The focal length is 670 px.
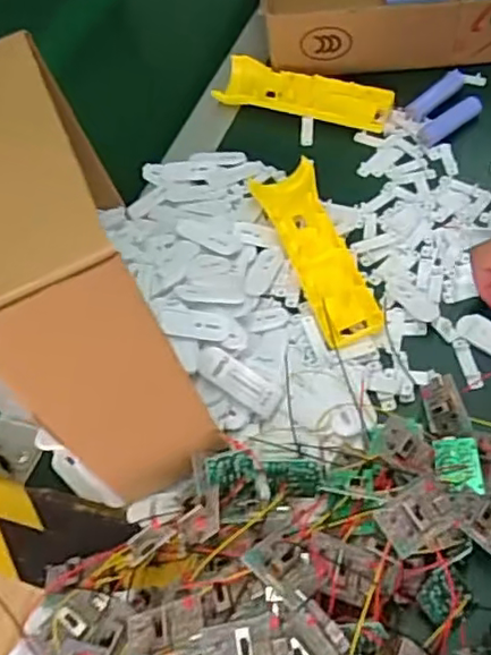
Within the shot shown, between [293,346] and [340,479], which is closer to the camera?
[340,479]

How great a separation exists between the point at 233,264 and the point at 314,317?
0.075 metres

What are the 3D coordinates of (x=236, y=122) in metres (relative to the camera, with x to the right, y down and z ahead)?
(-0.007, -0.195, 0.622)

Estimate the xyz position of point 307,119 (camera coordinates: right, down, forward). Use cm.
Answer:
(5.7, -18.9, 58.7)

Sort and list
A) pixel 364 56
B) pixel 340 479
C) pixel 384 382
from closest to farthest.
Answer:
pixel 340 479
pixel 384 382
pixel 364 56

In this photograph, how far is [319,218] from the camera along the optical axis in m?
0.495

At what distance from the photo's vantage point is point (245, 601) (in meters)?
0.340

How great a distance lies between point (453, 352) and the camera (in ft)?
1.497

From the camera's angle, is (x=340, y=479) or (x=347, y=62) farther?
(x=347, y=62)

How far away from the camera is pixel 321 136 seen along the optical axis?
573 millimetres

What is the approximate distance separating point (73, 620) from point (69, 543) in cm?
5.4

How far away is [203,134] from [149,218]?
0.474 ft

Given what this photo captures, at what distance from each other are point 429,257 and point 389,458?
16.8 centimetres

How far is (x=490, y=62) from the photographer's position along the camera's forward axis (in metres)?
0.591

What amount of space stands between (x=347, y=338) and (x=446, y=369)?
72 millimetres

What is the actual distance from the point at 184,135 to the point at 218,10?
728 mm

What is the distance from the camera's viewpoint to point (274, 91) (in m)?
0.602

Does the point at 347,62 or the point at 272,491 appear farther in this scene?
the point at 347,62

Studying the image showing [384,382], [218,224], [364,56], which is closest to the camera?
[384,382]

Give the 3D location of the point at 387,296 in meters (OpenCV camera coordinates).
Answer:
(0.104, -0.024, 0.478)

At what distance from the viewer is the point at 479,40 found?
56.7cm

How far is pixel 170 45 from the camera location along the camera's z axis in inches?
53.55

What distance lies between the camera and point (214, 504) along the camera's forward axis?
1.227 feet
